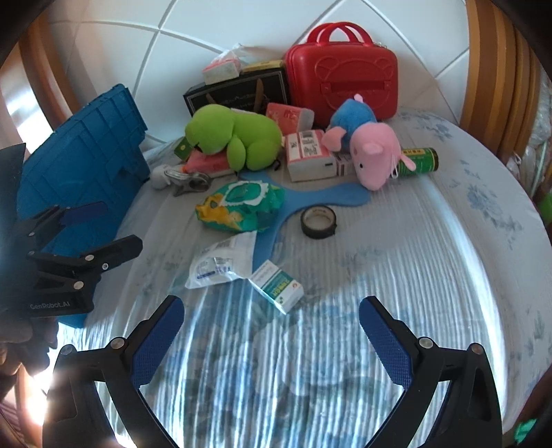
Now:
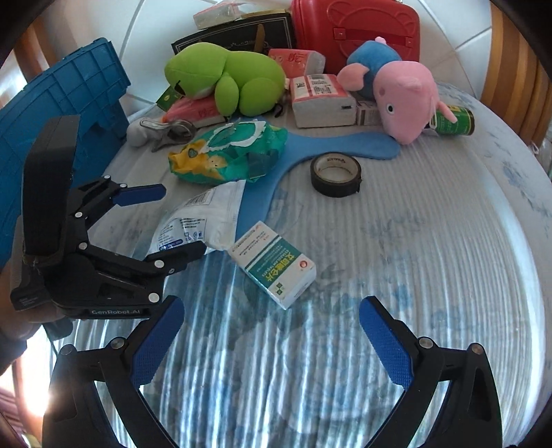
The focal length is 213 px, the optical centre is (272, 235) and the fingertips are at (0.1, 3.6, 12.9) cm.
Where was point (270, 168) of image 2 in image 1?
[272, 220]
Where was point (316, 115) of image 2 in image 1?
[306, 171]
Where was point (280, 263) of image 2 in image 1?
[281, 285]
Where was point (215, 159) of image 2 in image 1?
[233, 214]
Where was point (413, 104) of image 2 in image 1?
[377, 162]
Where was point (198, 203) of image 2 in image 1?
[225, 247]
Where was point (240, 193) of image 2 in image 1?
[253, 240]
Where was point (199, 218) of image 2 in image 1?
[227, 257]
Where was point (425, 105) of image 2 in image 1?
[387, 162]
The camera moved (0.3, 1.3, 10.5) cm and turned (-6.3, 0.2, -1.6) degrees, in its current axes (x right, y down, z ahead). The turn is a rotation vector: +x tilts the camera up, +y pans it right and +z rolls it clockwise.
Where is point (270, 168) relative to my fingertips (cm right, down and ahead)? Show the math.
Match in image 1: (272, 220)
Lens distortion: too large to triangulate
Depth by eye ≈ 20.9 cm
Right of the camera ≈ -0.2 cm
Down from the camera ≈ -6.9 cm
From the fingertips = (right, down, depth) - fingertips = (-0.2, -6.9, 20.9) - (0.1, 3.6, 12.9) = (-0.3, -10.5, 8.0) cm
Would the fingertips close on that exact spot? no
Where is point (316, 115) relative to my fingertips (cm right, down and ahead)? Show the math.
Match in image 1: (306, 171)
Lens distortion: too large to triangulate
Depth by eye ≈ 26.2 cm
Right of the camera ≈ 6.3 cm
Down from the camera ≈ -17.0 cm
From the fingertips = (right, down, depth) - fingertips = (6.3, -17.0, 26.2) - (0.1, 3.6, 12.9) = (6.2, -20.6, 13.3) cm
Would the fingertips close on that exact spot? no
